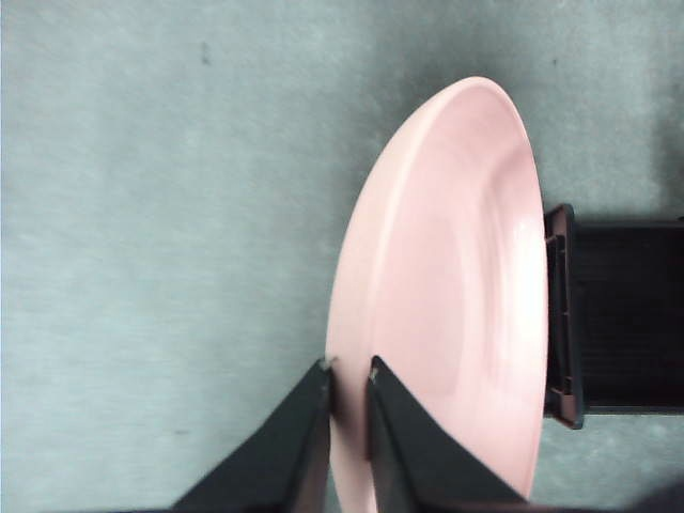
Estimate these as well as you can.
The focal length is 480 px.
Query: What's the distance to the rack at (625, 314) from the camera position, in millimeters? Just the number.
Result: 292
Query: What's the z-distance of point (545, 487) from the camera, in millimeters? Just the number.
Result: 293
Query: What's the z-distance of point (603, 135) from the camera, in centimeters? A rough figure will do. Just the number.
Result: 32
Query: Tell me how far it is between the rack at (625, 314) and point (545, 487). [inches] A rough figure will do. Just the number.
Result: 5
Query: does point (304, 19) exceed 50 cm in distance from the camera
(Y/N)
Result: N
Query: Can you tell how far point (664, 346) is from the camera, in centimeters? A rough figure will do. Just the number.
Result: 29
